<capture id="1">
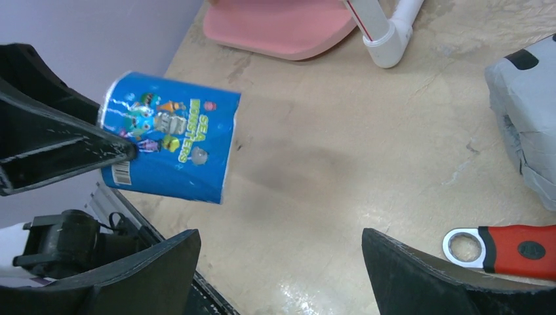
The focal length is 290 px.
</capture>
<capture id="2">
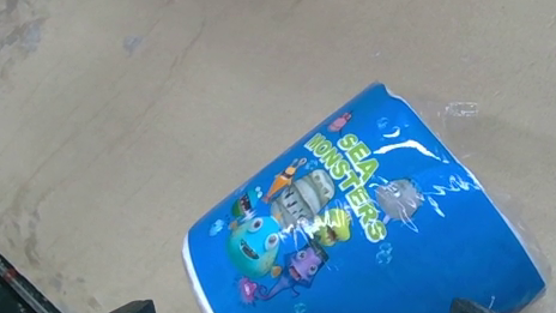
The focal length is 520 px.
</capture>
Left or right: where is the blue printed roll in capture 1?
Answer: left
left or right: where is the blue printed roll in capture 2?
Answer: right
